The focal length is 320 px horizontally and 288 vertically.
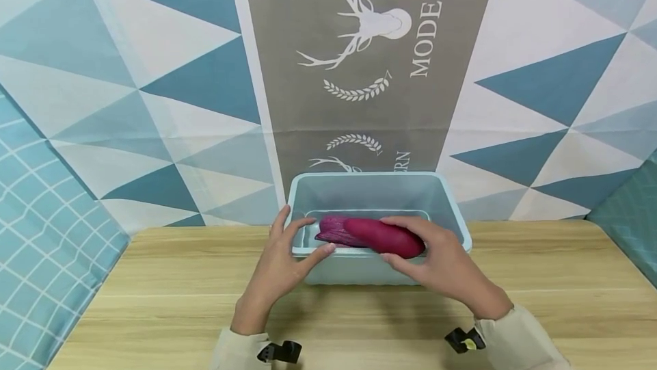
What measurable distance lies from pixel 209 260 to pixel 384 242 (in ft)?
1.25

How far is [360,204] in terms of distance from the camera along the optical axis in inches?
26.42

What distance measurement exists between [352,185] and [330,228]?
0.10m

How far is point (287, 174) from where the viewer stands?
2.058ft

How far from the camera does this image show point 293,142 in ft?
1.89

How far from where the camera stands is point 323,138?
571mm

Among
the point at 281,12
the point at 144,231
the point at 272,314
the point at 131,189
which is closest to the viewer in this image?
the point at 281,12

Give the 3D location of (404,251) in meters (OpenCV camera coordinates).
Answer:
(0.101, 0.098, 0.416)

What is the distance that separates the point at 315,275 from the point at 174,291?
0.26 metres

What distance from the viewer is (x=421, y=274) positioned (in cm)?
38.1

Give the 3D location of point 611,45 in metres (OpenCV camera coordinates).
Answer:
(0.374, -0.205, 0.428)

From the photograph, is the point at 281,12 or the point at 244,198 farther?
the point at 244,198

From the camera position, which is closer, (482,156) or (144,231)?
(482,156)

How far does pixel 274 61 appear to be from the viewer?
46.5 centimetres

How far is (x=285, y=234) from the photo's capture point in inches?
18.35

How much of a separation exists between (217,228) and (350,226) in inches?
15.16

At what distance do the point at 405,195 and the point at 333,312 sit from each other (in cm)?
28.6

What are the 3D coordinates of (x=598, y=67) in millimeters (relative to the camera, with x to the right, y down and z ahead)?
(376, -180, 449)

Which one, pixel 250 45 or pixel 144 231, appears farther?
pixel 144 231

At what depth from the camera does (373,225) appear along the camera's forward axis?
43.6cm

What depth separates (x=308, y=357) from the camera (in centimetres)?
46.6

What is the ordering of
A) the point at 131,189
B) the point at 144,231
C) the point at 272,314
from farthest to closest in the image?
the point at 144,231, the point at 131,189, the point at 272,314

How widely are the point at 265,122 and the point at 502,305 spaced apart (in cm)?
44.4
